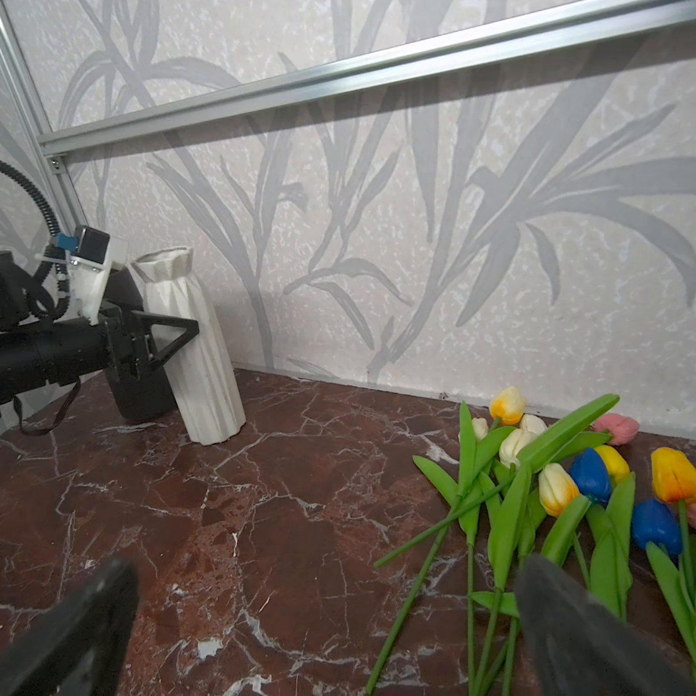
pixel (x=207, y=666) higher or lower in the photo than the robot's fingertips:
lower
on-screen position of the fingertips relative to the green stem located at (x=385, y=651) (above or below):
above
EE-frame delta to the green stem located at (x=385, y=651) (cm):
right: 5, down: 24, forward: 11
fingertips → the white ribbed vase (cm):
44
